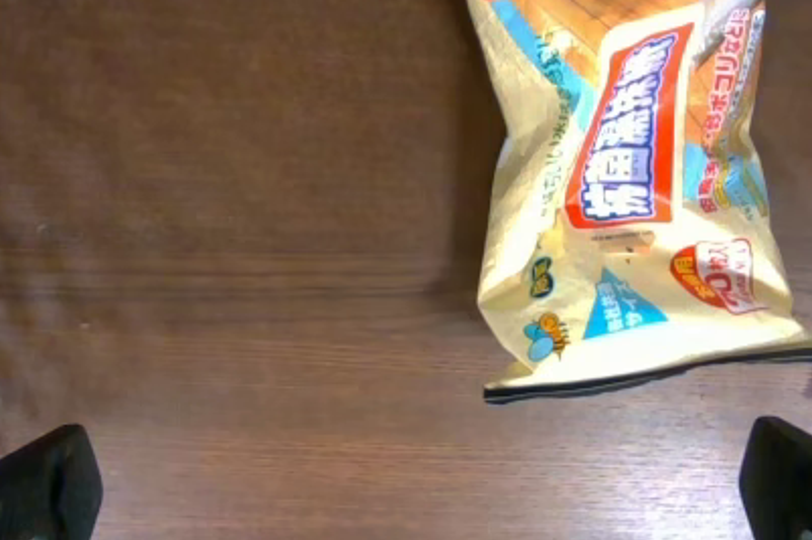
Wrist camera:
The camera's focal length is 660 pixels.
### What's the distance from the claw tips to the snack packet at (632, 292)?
approximately 176 millimetres

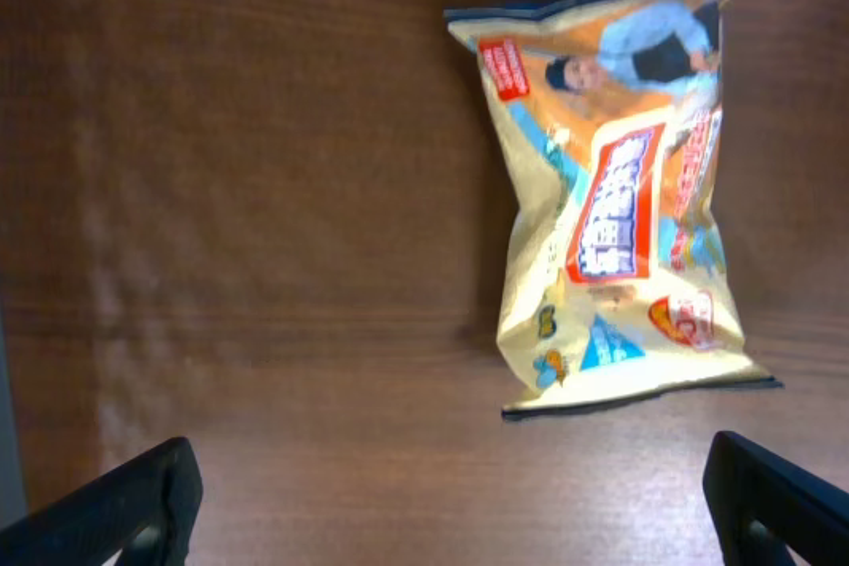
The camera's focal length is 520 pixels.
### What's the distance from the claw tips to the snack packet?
approximately 178 millimetres

